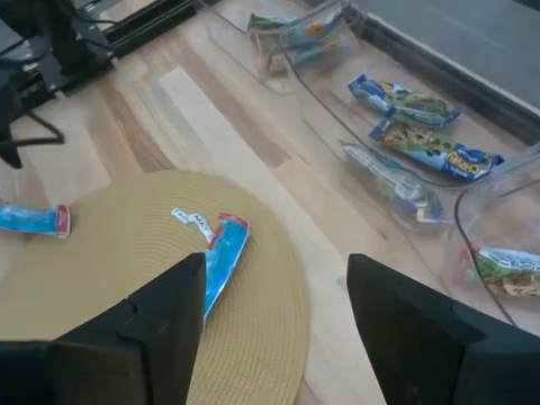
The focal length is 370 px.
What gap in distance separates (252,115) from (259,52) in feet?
0.404

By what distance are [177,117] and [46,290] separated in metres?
0.279

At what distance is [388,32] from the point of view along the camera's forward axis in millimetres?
501

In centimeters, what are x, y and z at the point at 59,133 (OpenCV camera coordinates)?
(-32.8, -10.8, 54.4)

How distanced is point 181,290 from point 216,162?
1.283 feet

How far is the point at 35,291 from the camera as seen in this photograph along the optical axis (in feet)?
1.325

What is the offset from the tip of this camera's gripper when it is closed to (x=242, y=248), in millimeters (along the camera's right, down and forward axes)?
(-32, 28, 266)

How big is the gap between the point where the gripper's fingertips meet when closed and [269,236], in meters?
0.284

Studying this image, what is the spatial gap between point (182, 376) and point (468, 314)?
0.198 ft

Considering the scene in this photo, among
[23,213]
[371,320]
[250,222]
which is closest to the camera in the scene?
[371,320]

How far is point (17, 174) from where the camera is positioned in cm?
51.3

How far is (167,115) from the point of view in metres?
0.520

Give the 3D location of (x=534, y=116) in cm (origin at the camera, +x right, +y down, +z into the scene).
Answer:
(27.4, -8.9, 39.8)

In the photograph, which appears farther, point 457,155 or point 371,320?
point 457,155

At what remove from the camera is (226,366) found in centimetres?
33.1

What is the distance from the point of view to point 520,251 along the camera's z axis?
0.343 meters

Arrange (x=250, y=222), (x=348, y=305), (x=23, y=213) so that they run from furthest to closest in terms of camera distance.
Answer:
1. (x=23, y=213)
2. (x=250, y=222)
3. (x=348, y=305)

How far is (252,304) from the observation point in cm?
35.8

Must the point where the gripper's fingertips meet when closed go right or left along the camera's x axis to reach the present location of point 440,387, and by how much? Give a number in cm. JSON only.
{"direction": "right", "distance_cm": 2.8}

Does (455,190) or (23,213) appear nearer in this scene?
(455,190)

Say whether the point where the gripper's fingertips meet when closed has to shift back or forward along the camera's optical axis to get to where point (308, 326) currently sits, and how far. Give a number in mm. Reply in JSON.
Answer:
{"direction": "forward", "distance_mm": 230}

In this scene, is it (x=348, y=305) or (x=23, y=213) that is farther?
(x=23, y=213)

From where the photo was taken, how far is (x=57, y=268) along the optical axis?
0.415 metres

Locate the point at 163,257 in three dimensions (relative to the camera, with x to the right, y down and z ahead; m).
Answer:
(-0.119, 0.061, 0.400)

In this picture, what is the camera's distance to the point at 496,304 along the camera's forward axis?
12.79 inches

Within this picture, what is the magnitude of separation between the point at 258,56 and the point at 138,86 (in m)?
0.195

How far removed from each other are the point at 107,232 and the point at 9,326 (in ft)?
0.482
